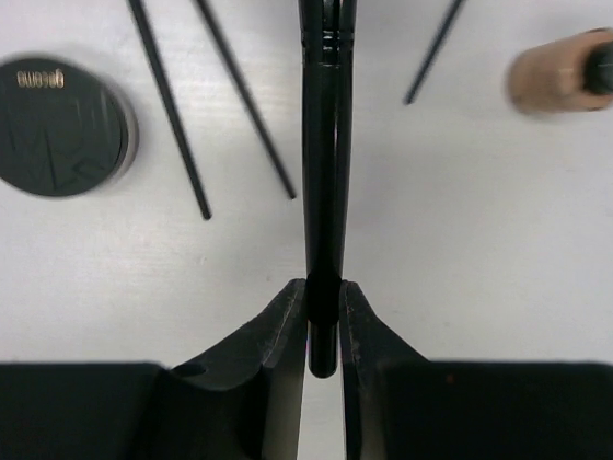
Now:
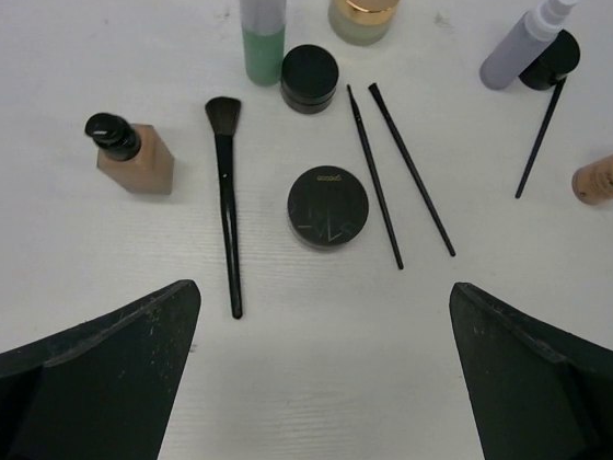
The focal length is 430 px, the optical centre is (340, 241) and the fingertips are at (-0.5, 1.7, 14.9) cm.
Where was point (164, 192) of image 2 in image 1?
out of view
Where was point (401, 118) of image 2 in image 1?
out of view
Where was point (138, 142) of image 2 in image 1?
out of view
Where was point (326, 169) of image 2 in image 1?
[35, 64]
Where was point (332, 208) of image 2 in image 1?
[52, 136]
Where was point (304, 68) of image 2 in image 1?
out of view
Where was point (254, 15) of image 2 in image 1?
out of view
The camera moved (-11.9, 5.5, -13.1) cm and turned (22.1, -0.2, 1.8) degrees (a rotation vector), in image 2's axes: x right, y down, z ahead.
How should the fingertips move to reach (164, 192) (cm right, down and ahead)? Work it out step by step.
In image 1: out of view, so can't triangulate
Estimated depth ≈ 32.0 cm
Right of the camera = (x - centre x) * depth / focal length = (164 - 340) * 32.0 / 430 = -13.1 cm
Down from the camera = (y - centre y) * depth / focal length = (192 - 241) * 32.0 / 430 = -3.6 cm
From the fingertips = (right, down, depth) - fingertips = (-13.1, -3.6, 32.0) - (-0.5, 1.7, 14.9) = (-12.6, -5.3, 17.1) cm
Between the fingers? no
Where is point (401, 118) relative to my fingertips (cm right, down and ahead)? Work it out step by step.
In image 1: out of view, so can't triangulate
Estimated depth ≈ 36.8 cm
Right of the camera = (x - centre x) * depth / focal length = (401 - 340) * 36.8 / 430 = 5.2 cm
Down from the camera = (y - centre y) * depth / focal length = (118 - 241) * 36.8 / 430 = -10.5 cm
From the fingertips = (right, down, depth) - fingertips = (5.2, -10.5, 36.8) - (-0.5, 1.7, 14.9) = (5.7, -12.2, 21.9) cm
Between the fingers? no
